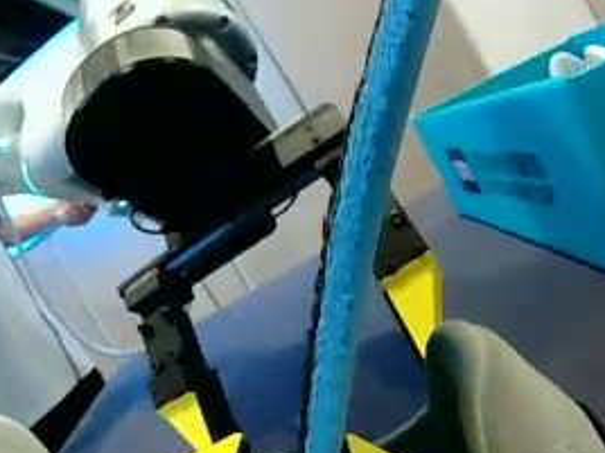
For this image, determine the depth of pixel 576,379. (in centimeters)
Approx. 22.1 centimetres
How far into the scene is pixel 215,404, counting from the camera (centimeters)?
Approx. 18.4 centimetres
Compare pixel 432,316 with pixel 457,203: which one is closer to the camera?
Pixel 432,316
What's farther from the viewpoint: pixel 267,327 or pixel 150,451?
Pixel 267,327
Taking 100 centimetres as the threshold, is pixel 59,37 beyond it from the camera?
Yes
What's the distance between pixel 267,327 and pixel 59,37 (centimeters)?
Approx. 154.7 centimetres
